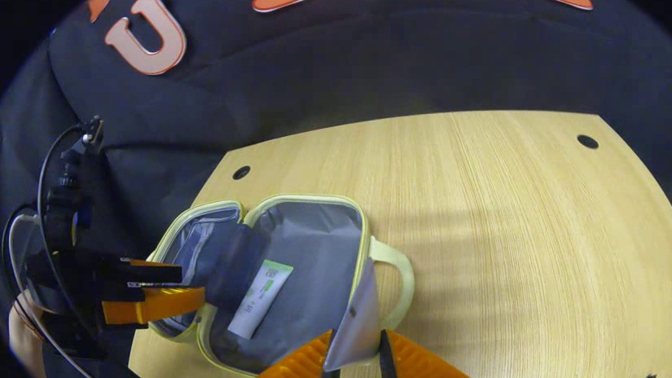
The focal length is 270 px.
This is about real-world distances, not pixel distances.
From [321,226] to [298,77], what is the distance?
1.232ft

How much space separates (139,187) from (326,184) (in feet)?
2.242

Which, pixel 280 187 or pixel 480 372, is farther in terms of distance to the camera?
pixel 280 187

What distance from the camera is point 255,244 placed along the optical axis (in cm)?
41.8

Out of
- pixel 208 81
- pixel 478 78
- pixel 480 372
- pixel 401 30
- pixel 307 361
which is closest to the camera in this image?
pixel 307 361

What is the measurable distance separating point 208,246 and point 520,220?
0.556 m

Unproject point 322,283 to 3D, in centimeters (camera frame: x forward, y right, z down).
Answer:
(35.3, -2.0, 15.3)

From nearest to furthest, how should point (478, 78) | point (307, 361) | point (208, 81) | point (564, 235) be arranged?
1. point (307, 361)
2. point (564, 235)
3. point (478, 78)
4. point (208, 81)

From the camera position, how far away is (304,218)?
439mm

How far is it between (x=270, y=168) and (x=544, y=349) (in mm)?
692

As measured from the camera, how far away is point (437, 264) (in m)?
0.333

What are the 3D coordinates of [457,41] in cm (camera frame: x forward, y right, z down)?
(39.8, 22.5, -34.1)

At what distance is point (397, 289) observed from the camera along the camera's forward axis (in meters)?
0.322

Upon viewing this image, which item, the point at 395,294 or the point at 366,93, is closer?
the point at 395,294

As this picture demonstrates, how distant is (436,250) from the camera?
0.349m

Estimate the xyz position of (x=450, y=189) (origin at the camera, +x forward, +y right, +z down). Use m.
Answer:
(0.424, 0.198, -0.004)

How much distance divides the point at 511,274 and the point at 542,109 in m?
0.507

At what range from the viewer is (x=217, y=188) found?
68.7 centimetres

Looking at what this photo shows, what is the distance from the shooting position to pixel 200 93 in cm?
57.0

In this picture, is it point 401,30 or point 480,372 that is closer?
point 480,372

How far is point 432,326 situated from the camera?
268 millimetres

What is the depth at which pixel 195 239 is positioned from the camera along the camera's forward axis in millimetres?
490

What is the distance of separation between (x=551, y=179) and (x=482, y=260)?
24.2 cm
